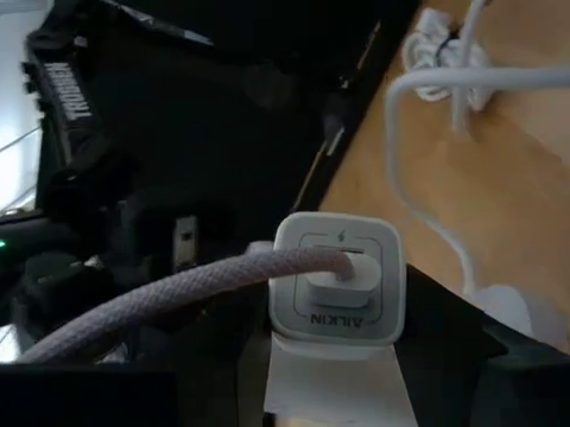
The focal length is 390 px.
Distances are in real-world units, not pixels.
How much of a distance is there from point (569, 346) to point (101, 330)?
0.638ft

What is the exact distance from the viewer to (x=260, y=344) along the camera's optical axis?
0.077 metres

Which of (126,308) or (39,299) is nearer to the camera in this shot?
(126,308)

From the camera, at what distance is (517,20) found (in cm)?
28.2

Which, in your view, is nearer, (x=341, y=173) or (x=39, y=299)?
(x=39, y=299)

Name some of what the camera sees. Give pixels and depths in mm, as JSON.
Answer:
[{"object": "small white charger block", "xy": [335, 281], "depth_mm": 79}, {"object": "USB", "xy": [166, 292], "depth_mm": 69}]

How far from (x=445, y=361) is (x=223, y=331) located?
0.135ft

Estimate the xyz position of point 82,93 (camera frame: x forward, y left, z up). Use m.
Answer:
(0.381, 0.199, 0.118)

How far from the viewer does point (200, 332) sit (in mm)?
68

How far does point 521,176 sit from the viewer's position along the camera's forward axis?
229mm

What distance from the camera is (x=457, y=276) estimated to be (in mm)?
258

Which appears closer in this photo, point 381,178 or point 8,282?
point 8,282

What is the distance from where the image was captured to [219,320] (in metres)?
0.073

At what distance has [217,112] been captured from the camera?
0.966 meters

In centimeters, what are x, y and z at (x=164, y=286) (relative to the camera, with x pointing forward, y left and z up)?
(6.9, 2.1, -1.3)

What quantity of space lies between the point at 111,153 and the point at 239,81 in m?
0.280

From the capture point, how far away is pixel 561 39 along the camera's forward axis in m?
0.232

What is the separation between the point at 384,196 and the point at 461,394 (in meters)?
0.360
